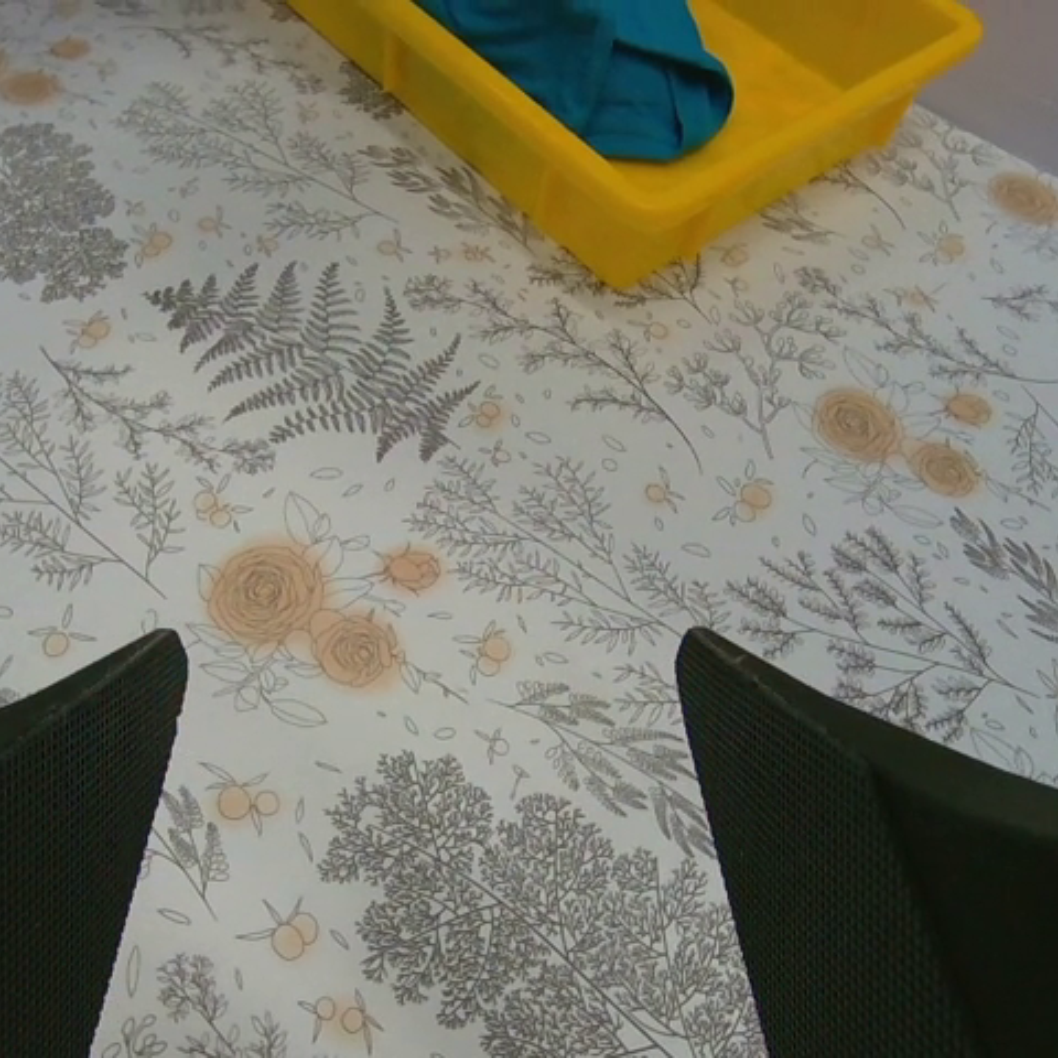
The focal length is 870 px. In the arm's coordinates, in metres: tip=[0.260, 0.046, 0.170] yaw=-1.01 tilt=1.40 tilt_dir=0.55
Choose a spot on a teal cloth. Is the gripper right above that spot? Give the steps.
Teal cloth: at (624, 71)
Going straight down, the gripper lands at: (404, 839)
Offset right in the image: about 0.104 m
Offset up in the image: about 0.368 m
Image right, in the arm's axes = (cos(yaw), sin(yaw)) = (cos(-1.01), sin(-1.01)) = (0.532, -0.847)
Image up, in the arm's axes = (-sin(yaw), cos(yaw)) = (0.847, 0.532)
Move = offset right * image right + offset up * image up = 0.104 * (0.532, -0.847) + 0.368 * (0.847, 0.532) = (0.367, 0.108) m
Goal = tip + move = (0.260, 0.046) + (0.367, 0.108) = (0.627, 0.154) m
Distance to move = sqrt(0.367^2 + 0.108^2) = 0.383 m
Lined up (within 0.02 m)? 0.383 >= 0.02, so no
